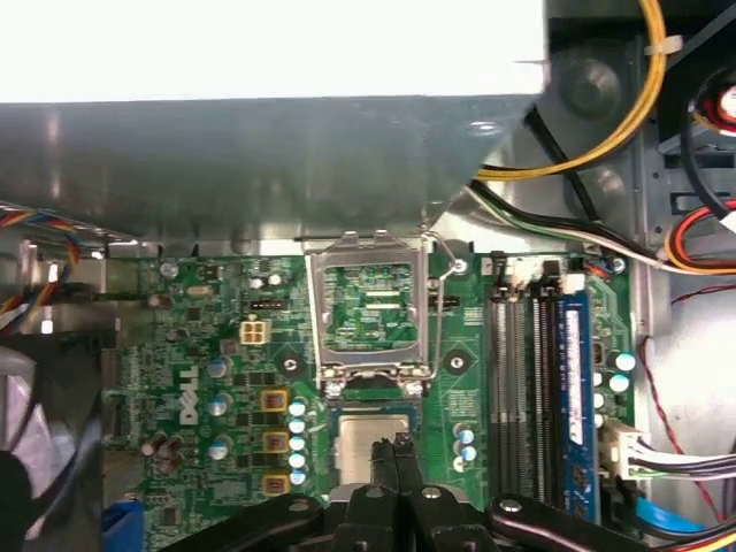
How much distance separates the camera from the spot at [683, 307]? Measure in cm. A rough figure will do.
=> 22cm.
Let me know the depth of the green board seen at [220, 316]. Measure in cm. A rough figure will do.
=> 21cm.
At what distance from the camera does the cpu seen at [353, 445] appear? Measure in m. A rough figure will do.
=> 0.20m.
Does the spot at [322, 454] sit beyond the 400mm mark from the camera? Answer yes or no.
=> No.
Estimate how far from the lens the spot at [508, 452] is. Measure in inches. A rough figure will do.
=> 8in.
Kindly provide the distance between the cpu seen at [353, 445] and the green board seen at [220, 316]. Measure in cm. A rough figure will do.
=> 8cm.
